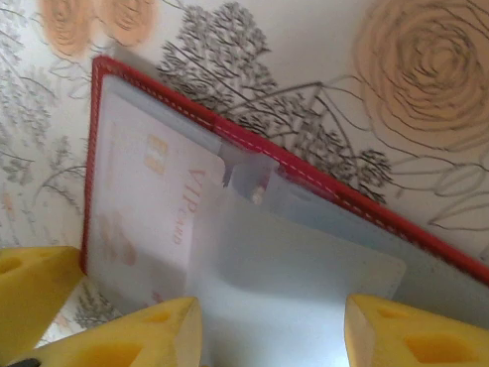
fingertip distance (the white VIP card at (152, 173)) (cm): 6.4
